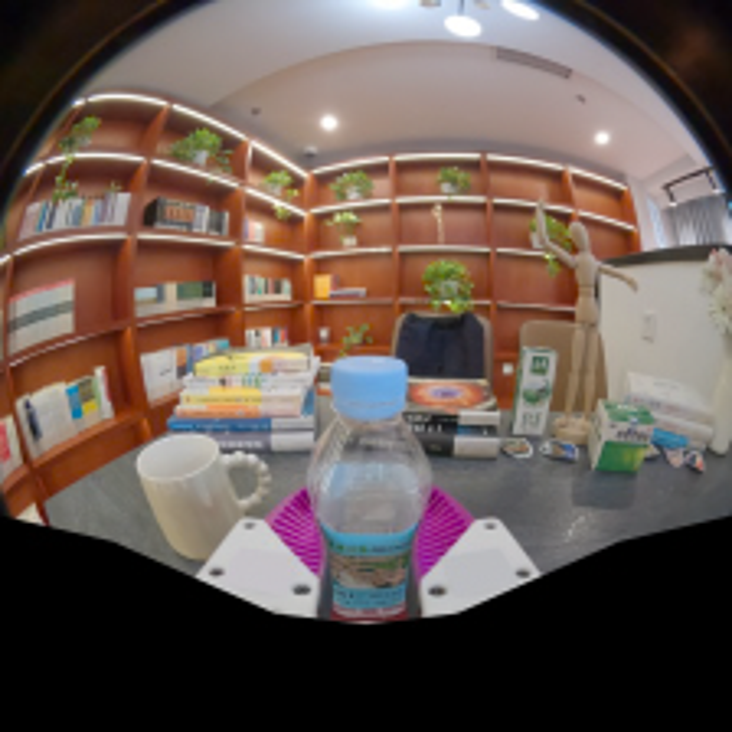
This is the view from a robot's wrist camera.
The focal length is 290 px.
If I'm looking through this camera, how far away is the green-and-white carton seen at (534,397) (centimetres)? Digits only.
Answer:
36.8
At what distance from the camera does the dark grey table seen at (583,517) appear (centimetres)? Digits only.
Answer:
18.8
What is the direct line distance between the white ceramic mug seen at (191,495) and the green-and-white carton seen at (534,397) (centimetres)? Digits only.
Answer:
42.9
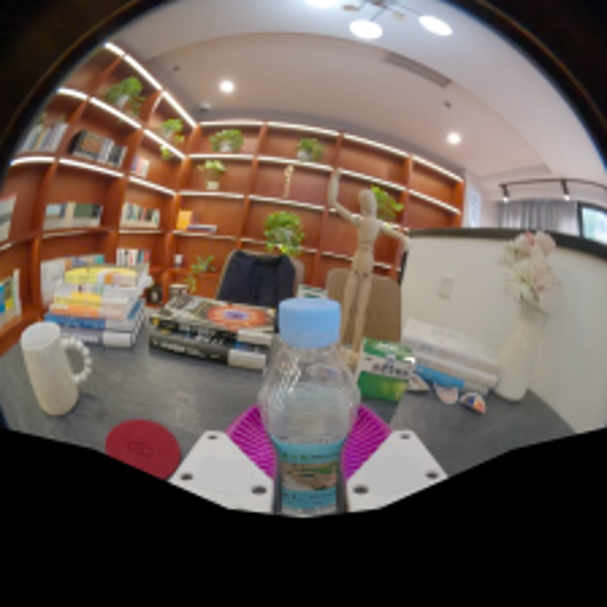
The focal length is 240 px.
If I'm looking through this camera, how far away is the spot at pixel (256,185) (centimetres)? Digits only.
Answer:
218.9
At what distance from the camera does the grey counter seen at (177,407) appear (centimetres)? Digits only.
Answer:
23.9
What is the direct line distance between the grey counter seen at (177,407) and the round red coaster seen at (144,445) (centimetres)? Digits only.
Answer:
8.0
